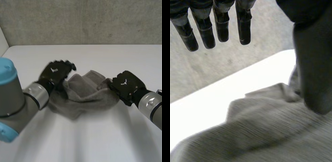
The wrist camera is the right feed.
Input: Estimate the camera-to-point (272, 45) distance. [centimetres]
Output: 91.1
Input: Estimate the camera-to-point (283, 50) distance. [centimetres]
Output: 98.1
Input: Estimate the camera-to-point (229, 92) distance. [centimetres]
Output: 51.1
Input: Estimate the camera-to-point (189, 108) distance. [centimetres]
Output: 48.1
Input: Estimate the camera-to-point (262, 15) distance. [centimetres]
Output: 83.2
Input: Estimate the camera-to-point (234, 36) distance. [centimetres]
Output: 73.5
